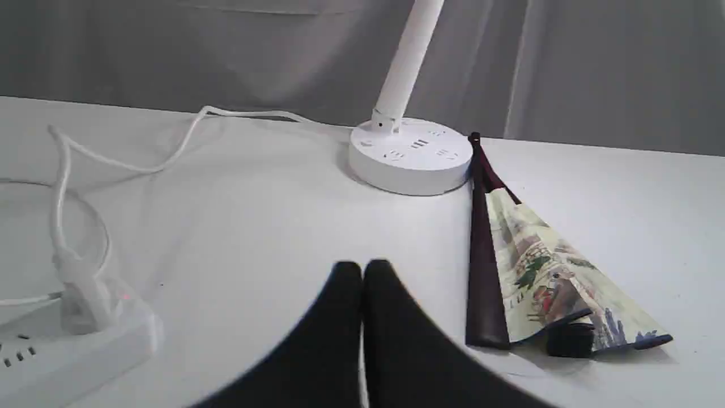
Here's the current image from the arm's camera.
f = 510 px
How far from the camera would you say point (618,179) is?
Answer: 63.9 centimeters
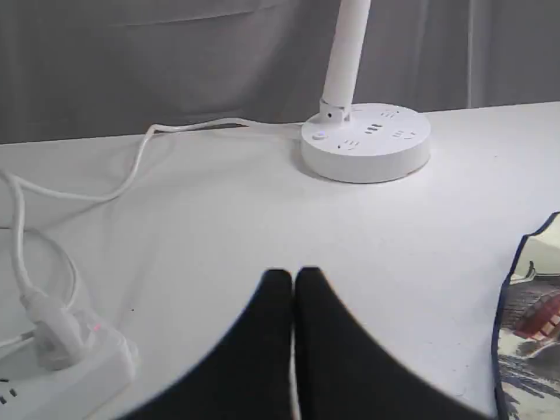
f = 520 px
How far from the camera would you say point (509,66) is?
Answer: 134.9 centimeters
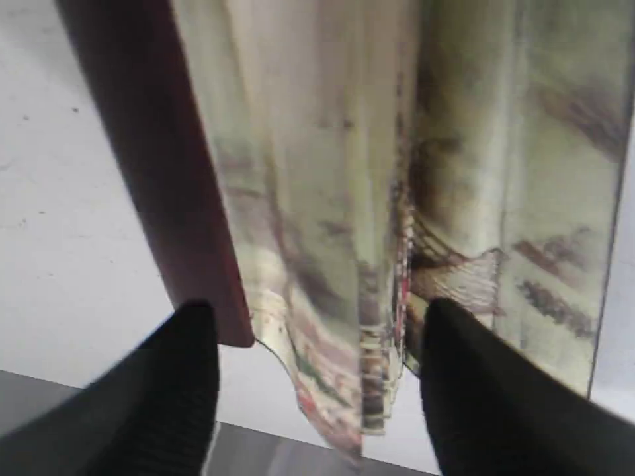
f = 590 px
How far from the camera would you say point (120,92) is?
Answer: 10.9 centimeters
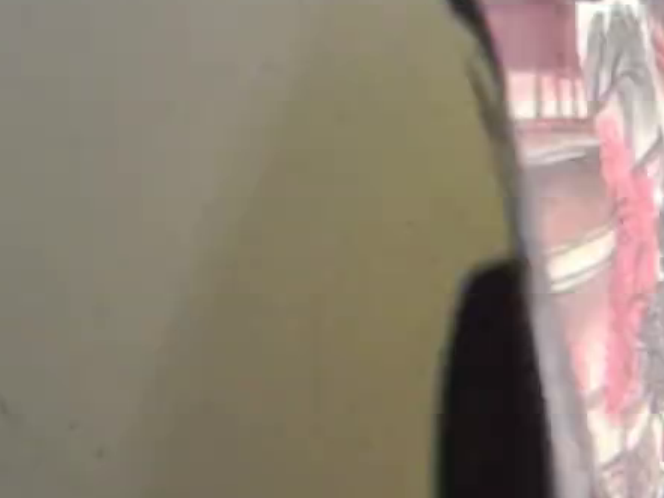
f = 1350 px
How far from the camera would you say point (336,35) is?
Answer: 27.3 centimeters
